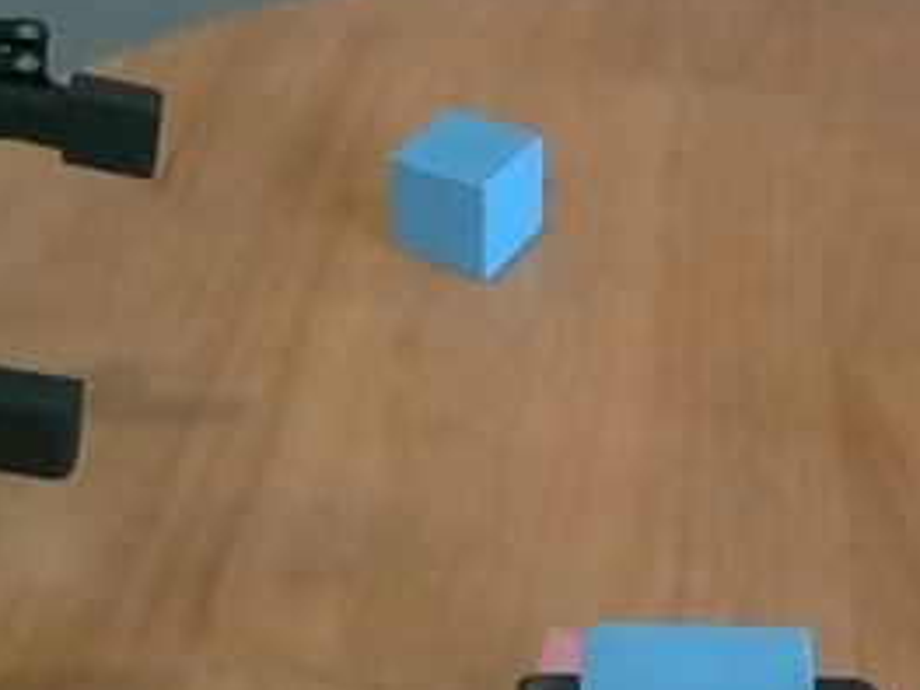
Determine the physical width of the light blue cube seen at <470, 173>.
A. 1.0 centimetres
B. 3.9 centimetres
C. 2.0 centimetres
B.
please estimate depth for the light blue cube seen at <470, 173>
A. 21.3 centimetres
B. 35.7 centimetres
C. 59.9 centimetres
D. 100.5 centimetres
B.
